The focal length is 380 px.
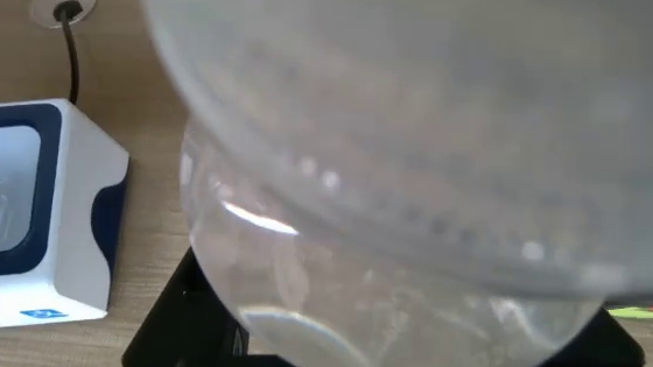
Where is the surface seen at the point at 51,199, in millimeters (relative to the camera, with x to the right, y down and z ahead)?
(-133, 8, 179)

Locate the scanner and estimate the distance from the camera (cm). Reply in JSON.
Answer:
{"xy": [16, 205], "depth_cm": 17.8}

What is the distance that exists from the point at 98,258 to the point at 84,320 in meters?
0.041

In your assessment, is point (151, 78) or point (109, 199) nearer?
point (109, 199)

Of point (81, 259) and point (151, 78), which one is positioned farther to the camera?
point (151, 78)

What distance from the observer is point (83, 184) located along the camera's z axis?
201 millimetres

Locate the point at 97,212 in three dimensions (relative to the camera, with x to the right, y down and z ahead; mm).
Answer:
(-130, 17, 211)

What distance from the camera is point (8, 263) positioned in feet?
0.540

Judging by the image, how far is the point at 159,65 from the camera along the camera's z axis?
292mm

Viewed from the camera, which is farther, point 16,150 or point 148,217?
point 148,217

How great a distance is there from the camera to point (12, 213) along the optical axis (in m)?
0.176

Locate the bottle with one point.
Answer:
[413,159]

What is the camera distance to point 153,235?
23.6cm

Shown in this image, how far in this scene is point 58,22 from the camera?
315 mm

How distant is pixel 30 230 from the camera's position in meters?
0.172

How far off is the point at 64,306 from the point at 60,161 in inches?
2.91

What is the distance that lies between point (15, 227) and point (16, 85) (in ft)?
0.573

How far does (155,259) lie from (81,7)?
0.245 metres

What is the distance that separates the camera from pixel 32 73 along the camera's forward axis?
290 mm
